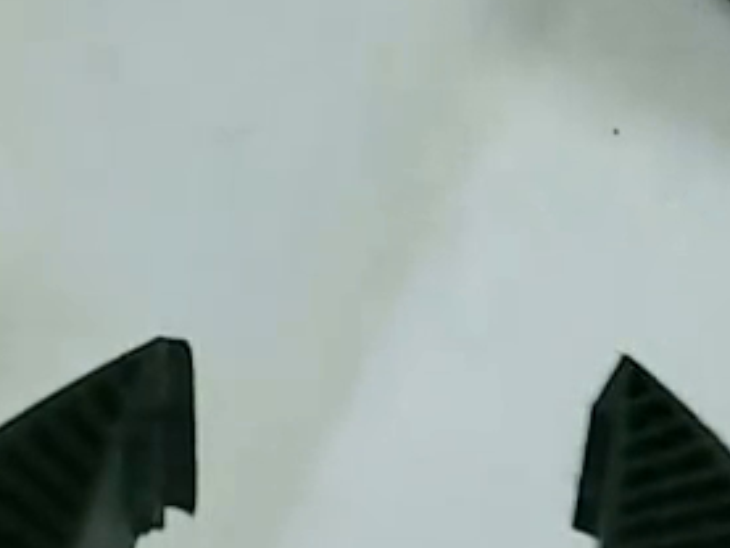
Operator: How far would I have to move to get from the surface at (x=718, y=38) to the surface at (x=502, y=227) in a straight line in centimetres? Return JSON.
Robot: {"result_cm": 4.8}
Operator: Estimate the camera's range to the surface at (x=312, y=317). (Unit: centimetres) Return JSON.
Robot: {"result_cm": 21.5}
Operator: Work out how far the surface at (x=646, y=341) is from the surface at (x=307, y=196). (Unit: centimetres) Return JSON.
Robot: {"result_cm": 6.9}
